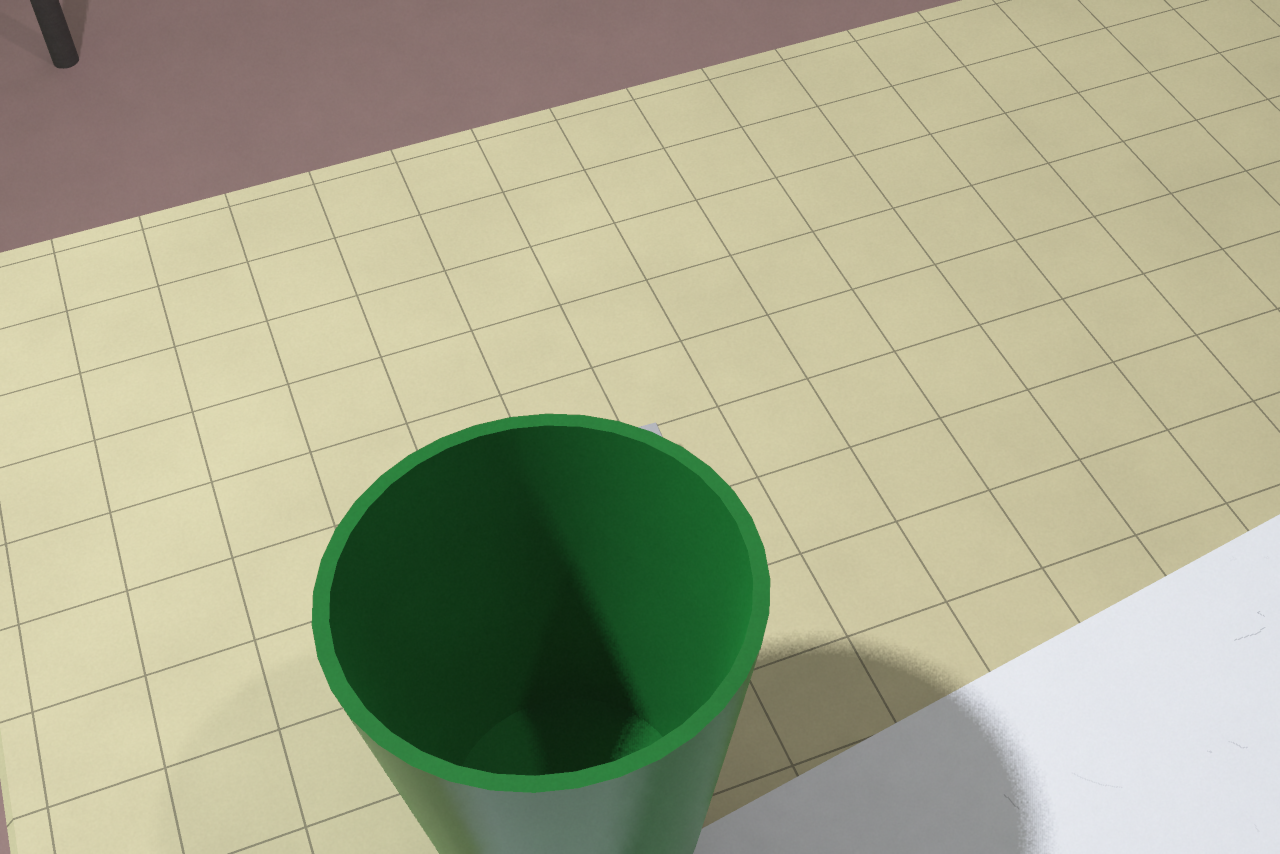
Query: Compared with point (565,775), is the cup at (546,634) closer to the camera? Write 1 for yes and 0 for no.
Result: 0
Query: How far from the camera would you say point (434,216) is? (Unit: cm) Leave out the unit.
Result: 46.8
Query: depth of point (604,734)
(Unit: cm) Leave out the unit.
Result: 34.9
Query: Could you check if point (297,739) is closer to the camera than 20 cm? Write 1 for yes and 0 for no.
Result: 0
